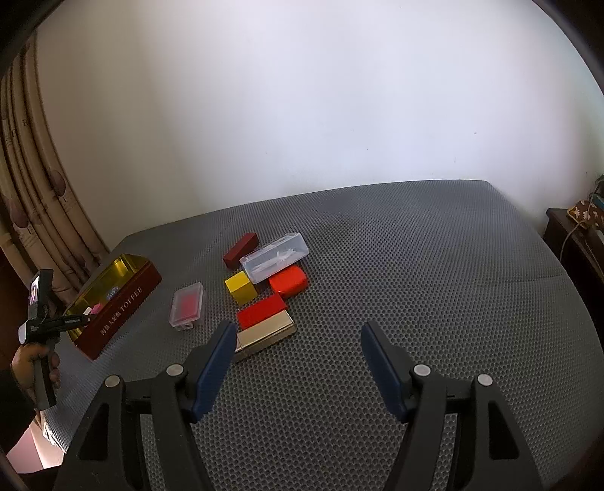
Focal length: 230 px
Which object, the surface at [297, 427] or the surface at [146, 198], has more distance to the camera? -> surface at [146, 198]
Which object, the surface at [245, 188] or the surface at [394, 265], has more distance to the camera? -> surface at [245, 188]
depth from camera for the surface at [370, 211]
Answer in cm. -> 38.1
